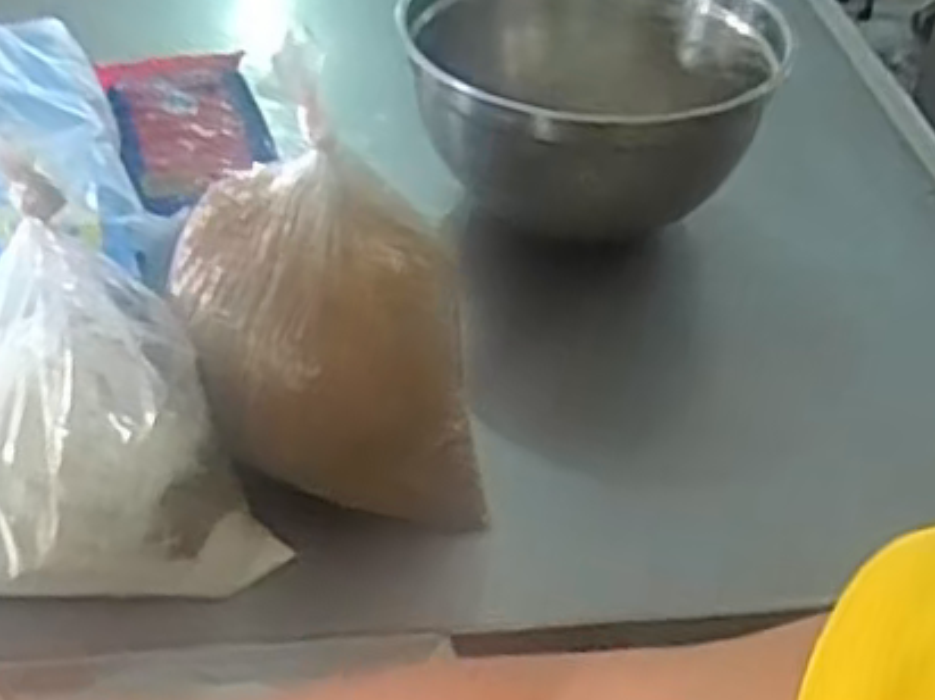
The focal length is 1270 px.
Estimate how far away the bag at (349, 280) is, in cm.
77.7
